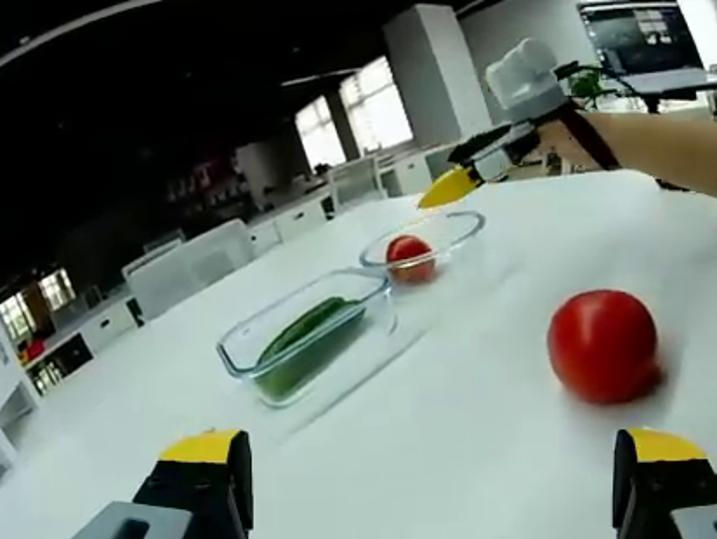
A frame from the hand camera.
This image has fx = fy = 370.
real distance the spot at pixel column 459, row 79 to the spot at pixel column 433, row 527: 457.0 cm
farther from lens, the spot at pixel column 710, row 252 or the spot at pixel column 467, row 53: the spot at pixel column 467, row 53
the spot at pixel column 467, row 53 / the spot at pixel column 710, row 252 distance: 467.0 cm
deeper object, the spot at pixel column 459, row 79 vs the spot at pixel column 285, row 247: the spot at pixel column 459, row 79
